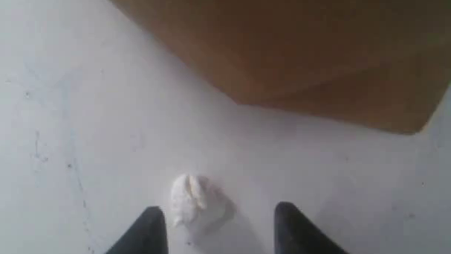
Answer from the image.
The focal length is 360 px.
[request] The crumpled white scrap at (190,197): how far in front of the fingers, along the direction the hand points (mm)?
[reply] 28 millimeters
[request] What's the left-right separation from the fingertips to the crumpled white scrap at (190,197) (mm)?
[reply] left 16 millimeters
